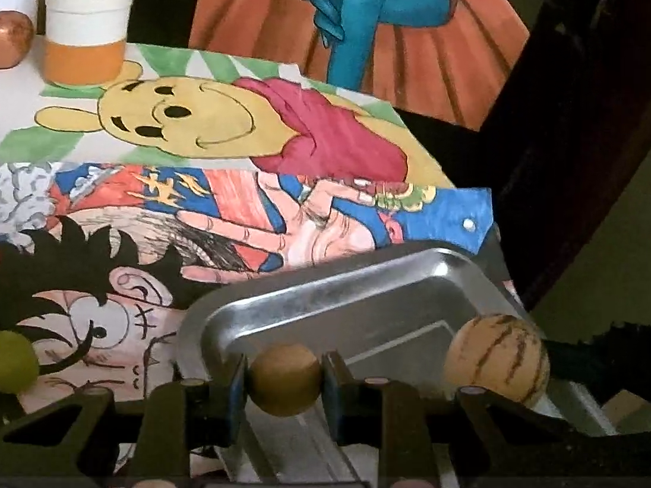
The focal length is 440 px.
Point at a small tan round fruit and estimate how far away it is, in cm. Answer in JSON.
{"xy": [286, 377], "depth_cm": 13.8}
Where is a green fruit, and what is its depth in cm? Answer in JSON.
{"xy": [9, 362], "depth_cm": 14.8}
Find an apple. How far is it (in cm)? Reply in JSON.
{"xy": [3, 37], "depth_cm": 32.4}
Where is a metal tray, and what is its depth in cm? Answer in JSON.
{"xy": [339, 297], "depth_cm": 24.4}
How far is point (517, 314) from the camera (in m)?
0.248
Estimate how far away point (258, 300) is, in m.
0.219
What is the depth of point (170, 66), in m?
0.417
